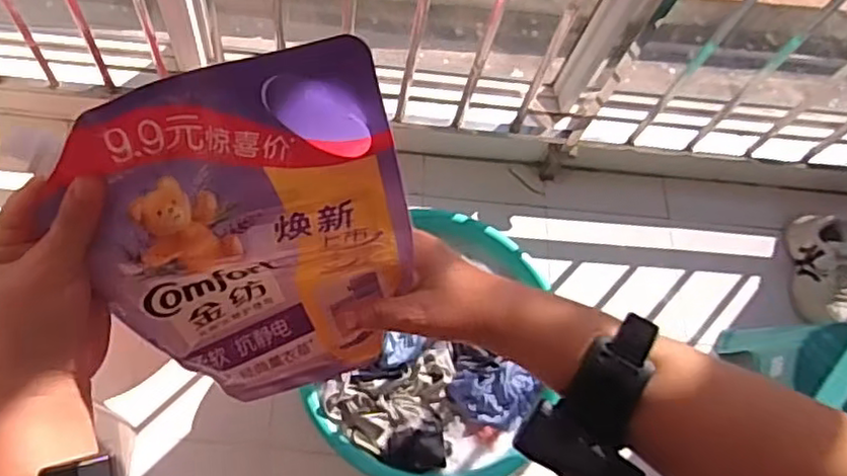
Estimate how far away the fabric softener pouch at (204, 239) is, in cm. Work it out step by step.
Edge pixels: (41, 225), (391, 135)
Physical span ≈ 20.9 cm
Span in pixels = √((391 − 41)² + (225 − 135)²) = 361 px
Focal length ≈ 660 px
Depth = focal length × physical span / span in pixels = 660 × 20.9 / 361 = 38.2 cm
